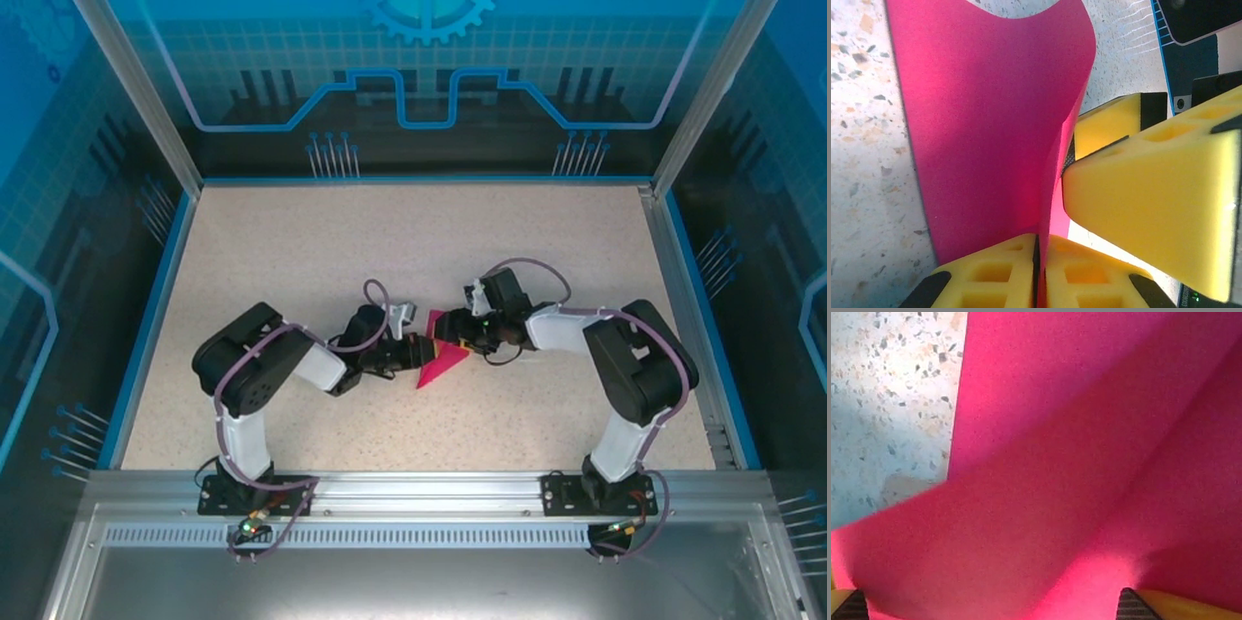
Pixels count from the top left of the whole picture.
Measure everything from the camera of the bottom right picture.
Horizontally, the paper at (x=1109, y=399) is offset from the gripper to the right.
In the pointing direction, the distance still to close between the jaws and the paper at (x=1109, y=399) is 1.5 cm.
